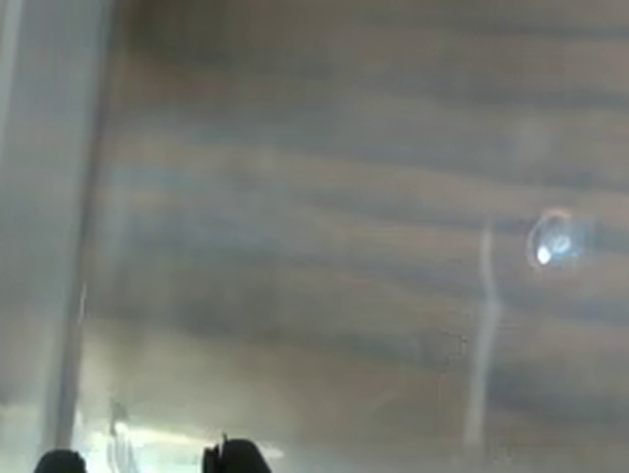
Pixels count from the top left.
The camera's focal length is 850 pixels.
What depth does the camera see the surface at [184, 11] at? Tell me briefly. Answer: 142 millimeters, roughly.
I'd like the distance from the camera to the surface at [285, 414]. Tell me briefly. Answer: 165 millimeters.
Check whether the distance from the camera to the surface at [275, 142] exceeds 200 millimeters. Answer: No.
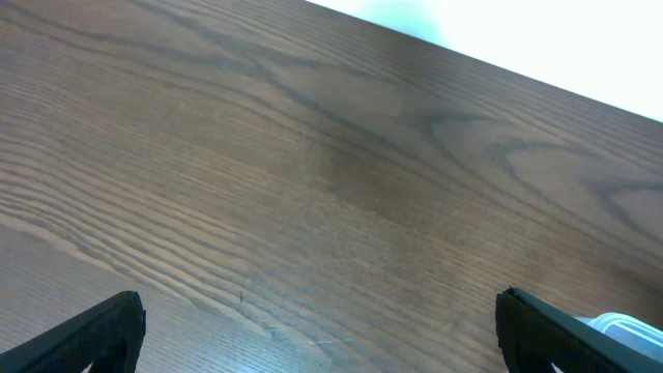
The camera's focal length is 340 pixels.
What depth does the camera see the surface at [97, 130] at? Tell me briefly. Answer: 353 millimeters, roughly.
I'd like the distance from the camera to the surface at [545, 334]. Tell me briefly. Answer: 69 millimeters.
Check whether the distance from the camera to the surface at [616, 283] exceeds 200 millimeters. Answer: Yes.
